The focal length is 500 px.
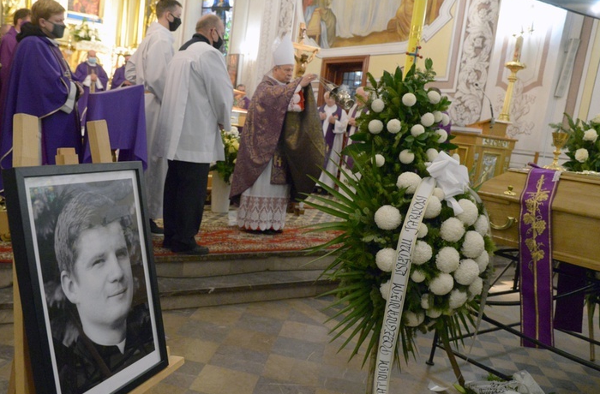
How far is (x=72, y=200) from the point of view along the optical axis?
1155 millimetres

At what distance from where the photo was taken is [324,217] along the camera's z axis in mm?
5602

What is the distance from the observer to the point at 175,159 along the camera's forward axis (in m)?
3.27

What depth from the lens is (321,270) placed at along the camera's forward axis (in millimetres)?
4082

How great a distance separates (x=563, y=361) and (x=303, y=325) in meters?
1.68

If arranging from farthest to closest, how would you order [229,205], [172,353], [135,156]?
[229,205], [135,156], [172,353]

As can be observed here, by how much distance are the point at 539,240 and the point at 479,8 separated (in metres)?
5.94

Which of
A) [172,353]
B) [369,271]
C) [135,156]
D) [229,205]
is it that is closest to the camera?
[369,271]

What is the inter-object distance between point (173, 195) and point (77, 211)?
2.35m

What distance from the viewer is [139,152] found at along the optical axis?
10.1ft

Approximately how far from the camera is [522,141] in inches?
271

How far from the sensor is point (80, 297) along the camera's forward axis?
1140 millimetres

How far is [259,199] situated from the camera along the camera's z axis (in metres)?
4.24

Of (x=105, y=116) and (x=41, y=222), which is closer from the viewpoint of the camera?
(x=41, y=222)

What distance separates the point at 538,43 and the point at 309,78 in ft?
14.5

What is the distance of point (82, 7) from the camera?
1144cm

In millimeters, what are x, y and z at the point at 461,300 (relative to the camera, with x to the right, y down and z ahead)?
(620, 397, 1912)

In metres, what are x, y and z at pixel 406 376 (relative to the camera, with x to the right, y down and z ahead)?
(0.56, 0.95, 2.62)

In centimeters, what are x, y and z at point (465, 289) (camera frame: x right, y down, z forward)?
(65, 36, 197)

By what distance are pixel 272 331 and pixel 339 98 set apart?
7.47ft

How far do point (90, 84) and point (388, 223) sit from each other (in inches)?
336

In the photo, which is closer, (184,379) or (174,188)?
(184,379)

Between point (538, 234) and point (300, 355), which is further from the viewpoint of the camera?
point (300, 355)
